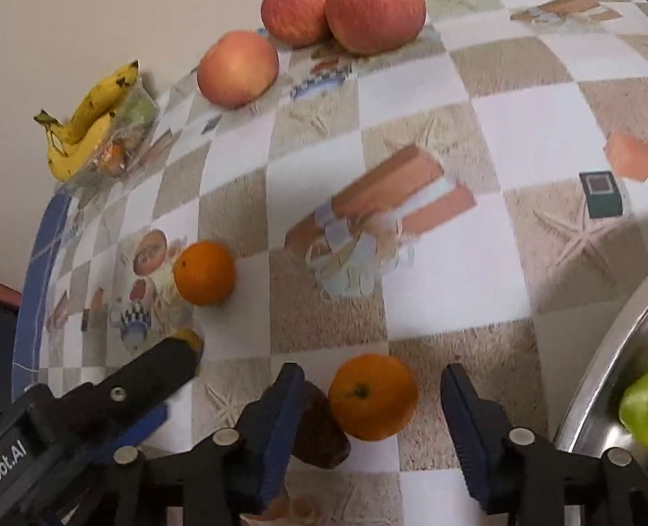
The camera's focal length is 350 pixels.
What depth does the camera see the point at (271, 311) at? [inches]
7.5 in
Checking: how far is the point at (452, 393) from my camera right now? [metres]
0.097 m
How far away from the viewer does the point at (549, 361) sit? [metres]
0.116 m
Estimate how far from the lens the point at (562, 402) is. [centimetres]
10.7 cm
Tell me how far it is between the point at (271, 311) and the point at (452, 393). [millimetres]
117 mm
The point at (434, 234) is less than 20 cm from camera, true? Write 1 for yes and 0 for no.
1
